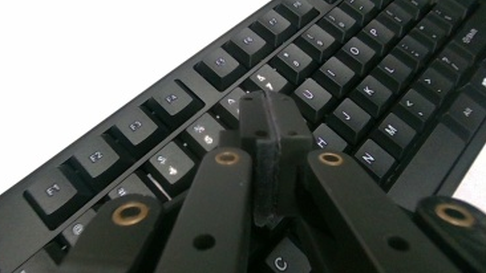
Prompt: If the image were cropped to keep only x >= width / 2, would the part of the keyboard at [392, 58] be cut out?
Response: no

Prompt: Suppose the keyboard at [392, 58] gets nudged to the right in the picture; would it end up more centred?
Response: no

